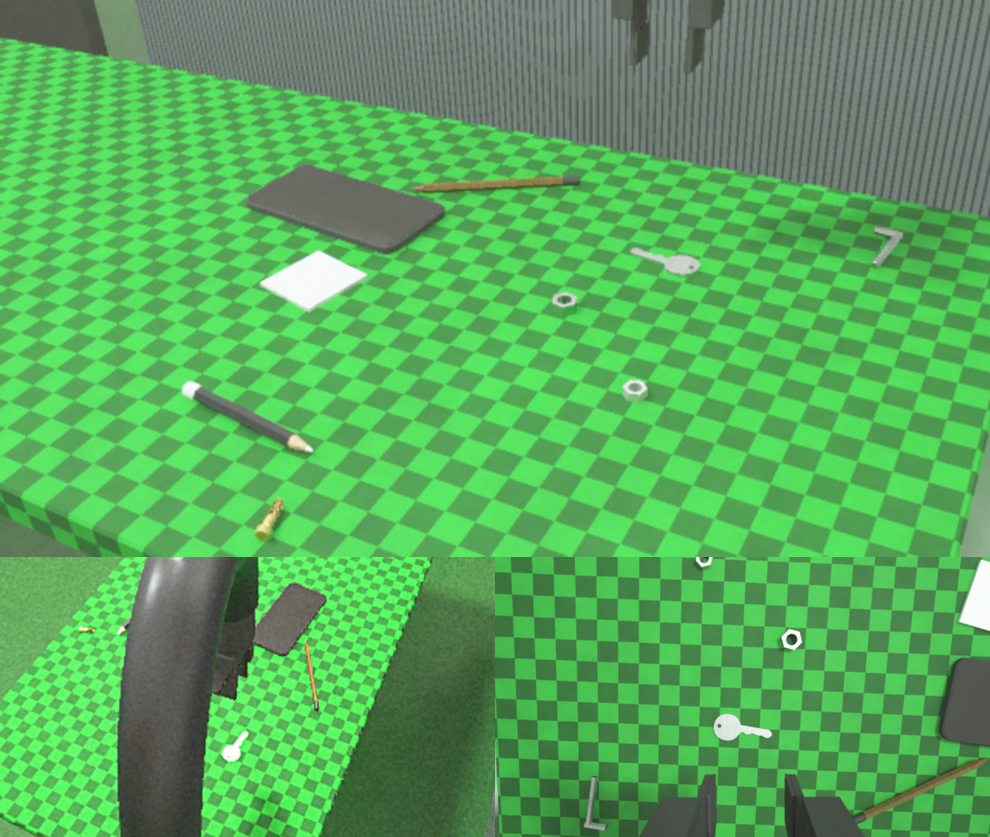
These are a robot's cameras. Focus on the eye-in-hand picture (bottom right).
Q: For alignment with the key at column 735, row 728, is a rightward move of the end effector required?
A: nope
